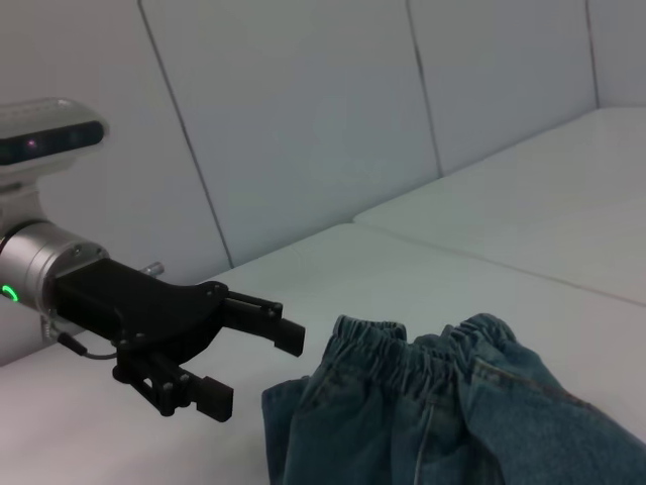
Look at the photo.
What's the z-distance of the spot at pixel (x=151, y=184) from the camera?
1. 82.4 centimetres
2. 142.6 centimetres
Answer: 1
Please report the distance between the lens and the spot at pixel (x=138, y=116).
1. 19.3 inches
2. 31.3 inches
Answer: 2
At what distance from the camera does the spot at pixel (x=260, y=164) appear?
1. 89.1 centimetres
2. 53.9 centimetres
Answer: 1
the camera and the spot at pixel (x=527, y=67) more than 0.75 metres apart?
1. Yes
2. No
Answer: 1
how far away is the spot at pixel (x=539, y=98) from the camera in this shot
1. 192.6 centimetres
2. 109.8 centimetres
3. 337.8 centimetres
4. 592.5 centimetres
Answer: 2
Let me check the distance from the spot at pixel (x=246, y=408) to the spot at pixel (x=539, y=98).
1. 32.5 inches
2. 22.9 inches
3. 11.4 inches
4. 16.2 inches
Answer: 1
